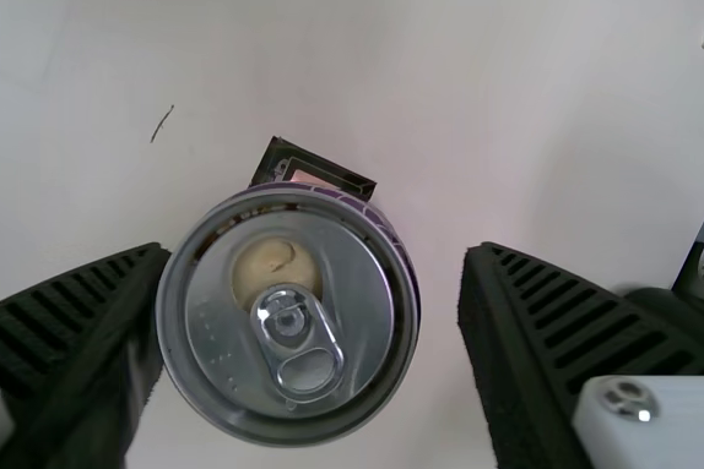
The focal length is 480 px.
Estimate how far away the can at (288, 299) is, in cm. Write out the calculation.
Actual span ≈ 5.7 cm
Endpoints: (288, 183), (288, 446)
Apparent span = 446 - 183 = 263 px
Distance = focal length × actual span / apparent span = 480 × 5.7 / 263 = 10.4 cm
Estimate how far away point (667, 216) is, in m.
0.246
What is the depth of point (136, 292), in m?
0.102
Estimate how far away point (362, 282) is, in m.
0.105
